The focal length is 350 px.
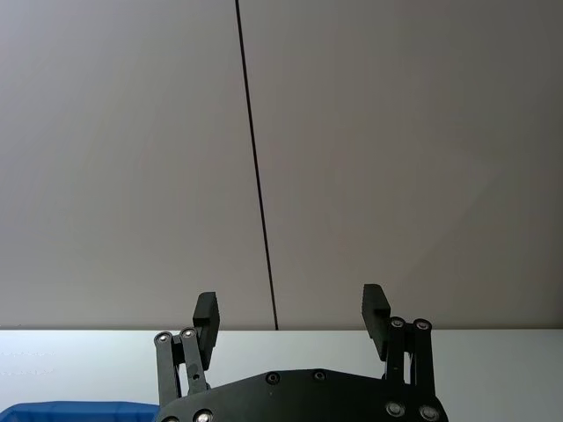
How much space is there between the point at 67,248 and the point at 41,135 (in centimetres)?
18.9

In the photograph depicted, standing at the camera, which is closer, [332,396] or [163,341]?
[332,396]

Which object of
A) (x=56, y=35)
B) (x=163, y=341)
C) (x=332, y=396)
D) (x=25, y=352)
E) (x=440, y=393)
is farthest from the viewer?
(x=25, y=352)

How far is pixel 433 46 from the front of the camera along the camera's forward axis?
1.316 feet

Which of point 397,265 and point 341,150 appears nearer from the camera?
point 341,150

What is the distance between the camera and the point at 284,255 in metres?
0.521

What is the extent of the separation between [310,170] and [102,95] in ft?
1.044

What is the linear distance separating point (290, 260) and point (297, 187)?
11.4cm

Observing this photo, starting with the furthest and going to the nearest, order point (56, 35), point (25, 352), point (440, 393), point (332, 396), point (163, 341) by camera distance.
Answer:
point (25, 352)
point (56, 35)
point (440, 393)
point (163, 341)
point (332, 396)

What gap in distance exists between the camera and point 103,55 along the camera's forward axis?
18.77 inches

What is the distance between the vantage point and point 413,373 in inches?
5.30

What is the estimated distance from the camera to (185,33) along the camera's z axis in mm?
450

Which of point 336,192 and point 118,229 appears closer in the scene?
point 336,192

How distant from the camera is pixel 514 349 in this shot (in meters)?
0.452

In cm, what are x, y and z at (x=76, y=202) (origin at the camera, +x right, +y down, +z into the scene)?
(-32.9, -1.4, 55.7)

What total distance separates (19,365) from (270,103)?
55.7 centimetres

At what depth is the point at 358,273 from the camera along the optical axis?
0.509 metres

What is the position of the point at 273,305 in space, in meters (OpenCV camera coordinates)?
(-0.011, 0.150, 0.553)

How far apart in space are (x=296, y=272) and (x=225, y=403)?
1.401 ft

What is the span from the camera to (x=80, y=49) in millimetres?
480

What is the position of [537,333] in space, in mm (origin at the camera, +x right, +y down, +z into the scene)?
(355, 169, 474)

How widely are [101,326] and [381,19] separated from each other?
2.149ft

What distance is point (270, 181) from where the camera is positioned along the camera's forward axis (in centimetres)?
49.1
